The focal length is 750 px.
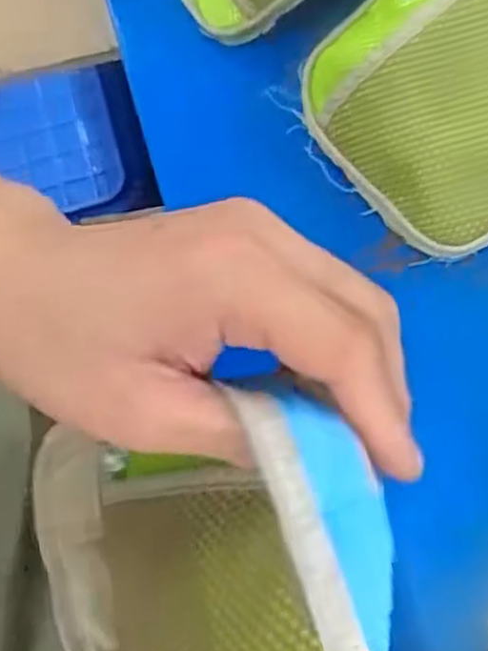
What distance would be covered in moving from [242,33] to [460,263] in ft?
0.527

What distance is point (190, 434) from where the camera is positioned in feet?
0.723

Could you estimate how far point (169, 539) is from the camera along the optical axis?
375mm

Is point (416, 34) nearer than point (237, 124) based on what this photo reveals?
Yes

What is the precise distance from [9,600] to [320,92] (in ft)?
0.941

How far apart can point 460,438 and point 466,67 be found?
0.590 feet

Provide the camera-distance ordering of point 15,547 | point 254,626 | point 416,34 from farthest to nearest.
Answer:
point 15,547
point 416,34
point 254,626

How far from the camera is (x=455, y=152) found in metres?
0.350

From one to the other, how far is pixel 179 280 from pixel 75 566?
0.201 m

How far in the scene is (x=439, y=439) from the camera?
1.190ft

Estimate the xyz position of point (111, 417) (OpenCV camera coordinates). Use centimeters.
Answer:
(-3.8, 2.6, 22.4)

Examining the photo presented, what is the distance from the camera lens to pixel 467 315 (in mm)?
360

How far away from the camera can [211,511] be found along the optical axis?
0.852ft

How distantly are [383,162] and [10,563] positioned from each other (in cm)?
26.4

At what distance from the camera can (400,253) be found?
368 millimetres

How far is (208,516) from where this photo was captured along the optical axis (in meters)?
0.261

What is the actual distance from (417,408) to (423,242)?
82 millimetres

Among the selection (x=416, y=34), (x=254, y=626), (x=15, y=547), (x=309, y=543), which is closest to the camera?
(x=309, y=543)

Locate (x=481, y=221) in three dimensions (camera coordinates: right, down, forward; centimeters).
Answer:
(11.5, -5.0, 34.9)

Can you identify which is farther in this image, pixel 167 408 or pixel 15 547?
pixel 15 547

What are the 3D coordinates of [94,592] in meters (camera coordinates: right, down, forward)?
(-0.067, 0.121, 0.359)

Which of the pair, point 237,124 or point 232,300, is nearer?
point 232,300

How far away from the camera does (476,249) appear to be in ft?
1.168
